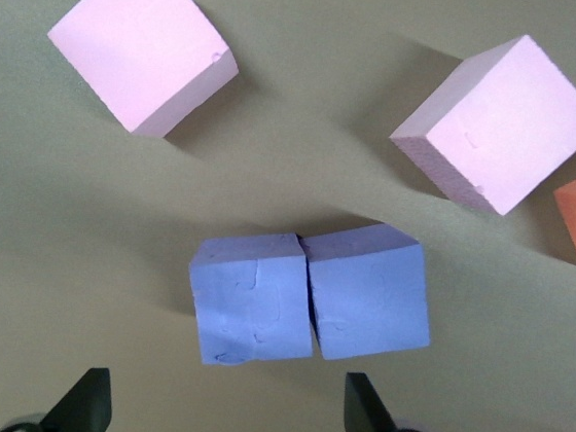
<question>Which sits closer to the frame's left border: the pink block at (145, 48) or the purple block at (367, 273)?</question>
<answer>The pink block</answer>
<question>To move the pink block at (145, 48) farther from the middle of the picture, which way would it have to go, right or left?</question>
<answer>Left</answer>
